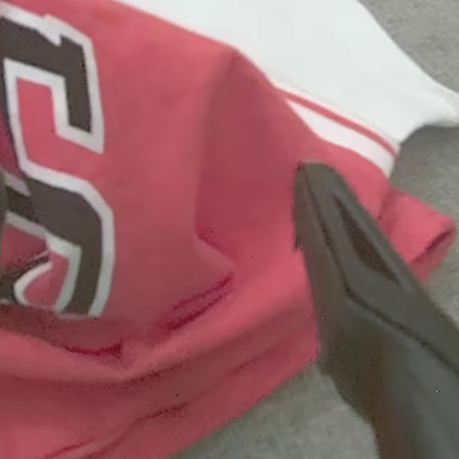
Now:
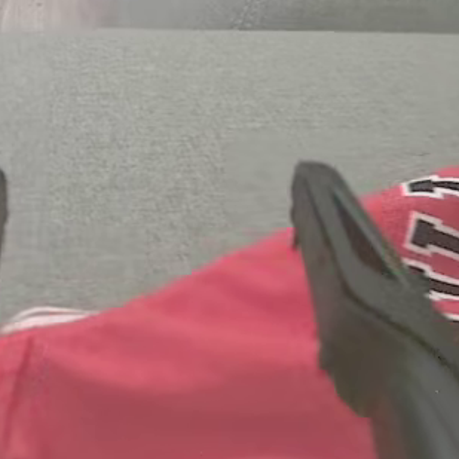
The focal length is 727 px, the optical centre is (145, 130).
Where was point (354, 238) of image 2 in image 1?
on the gripper
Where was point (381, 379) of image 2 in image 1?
on the gripper
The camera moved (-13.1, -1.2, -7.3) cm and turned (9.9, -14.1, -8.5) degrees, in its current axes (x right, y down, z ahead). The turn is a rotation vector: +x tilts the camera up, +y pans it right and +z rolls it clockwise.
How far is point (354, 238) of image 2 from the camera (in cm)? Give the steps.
Match in image 1: it moves with the camera, so can't triangulate
Estimated depth ~ 8.9 cm
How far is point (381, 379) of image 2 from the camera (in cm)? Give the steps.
Match in image 1: it moves with the camera, so can't triangulate
Estimated depth ~ 7.9 cm
